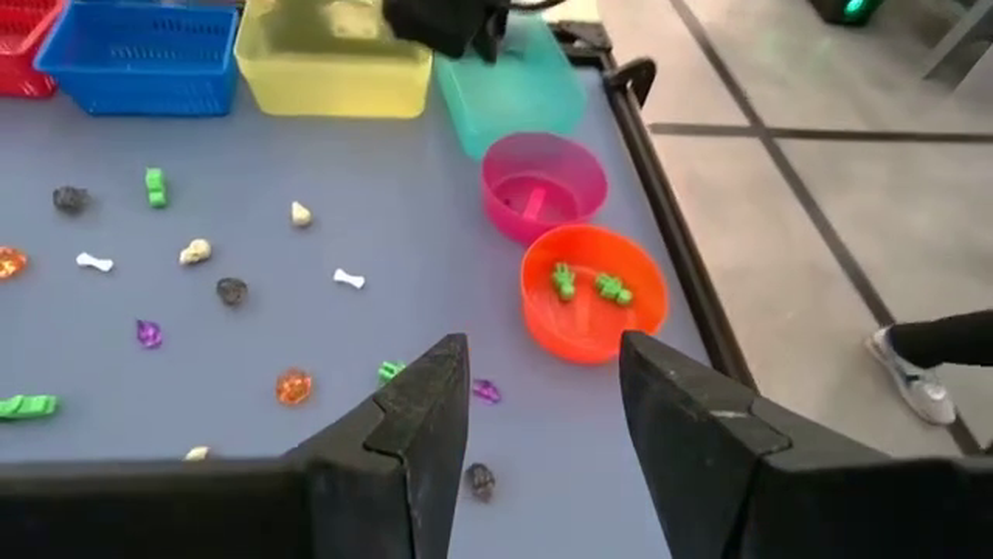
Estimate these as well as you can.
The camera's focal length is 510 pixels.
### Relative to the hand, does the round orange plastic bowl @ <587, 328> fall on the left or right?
right

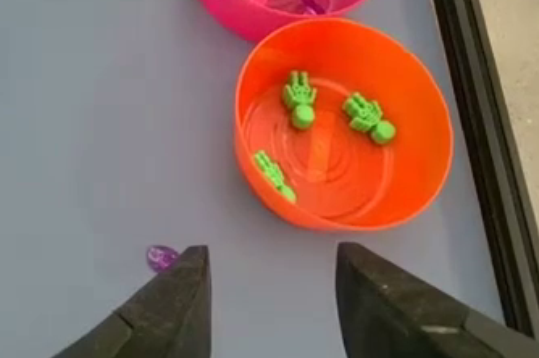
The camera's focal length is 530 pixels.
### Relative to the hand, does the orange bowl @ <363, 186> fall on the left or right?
right

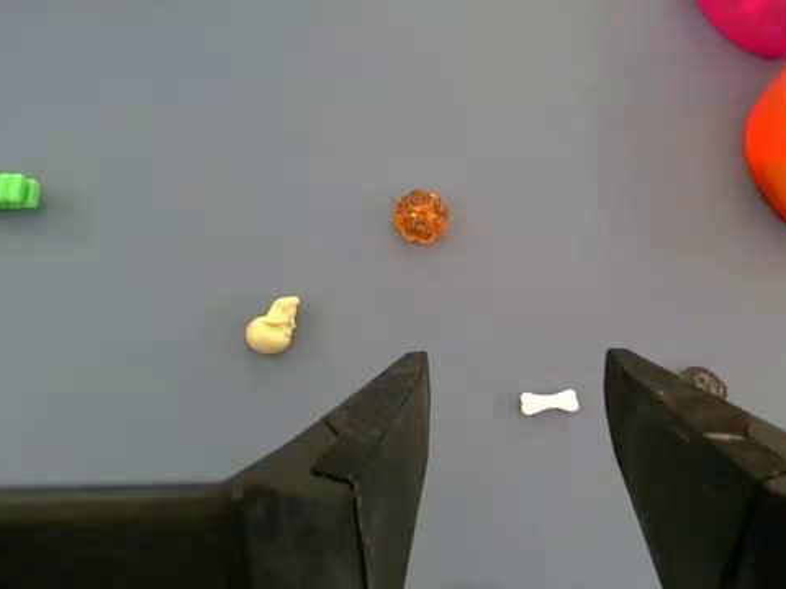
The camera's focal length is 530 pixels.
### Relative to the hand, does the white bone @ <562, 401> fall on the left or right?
right

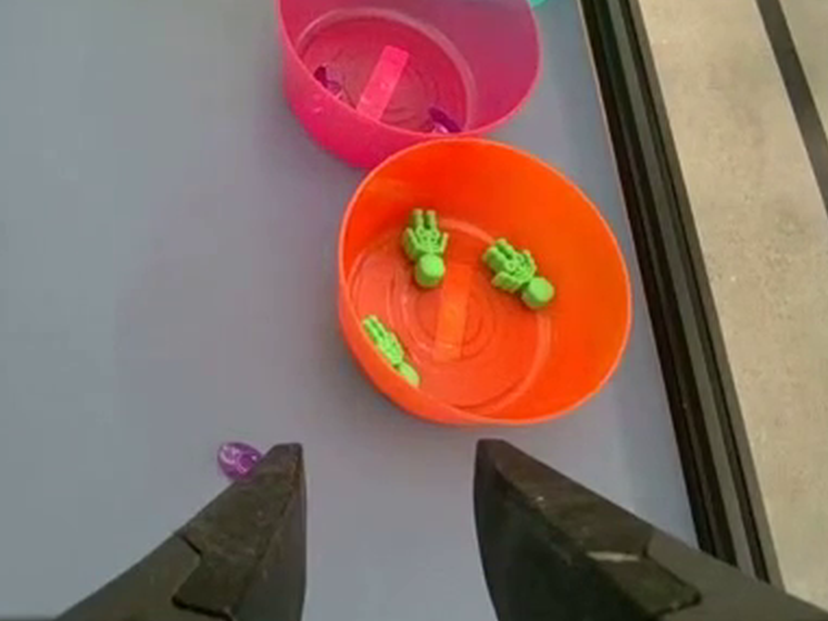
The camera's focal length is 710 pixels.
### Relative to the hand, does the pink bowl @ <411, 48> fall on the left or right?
right

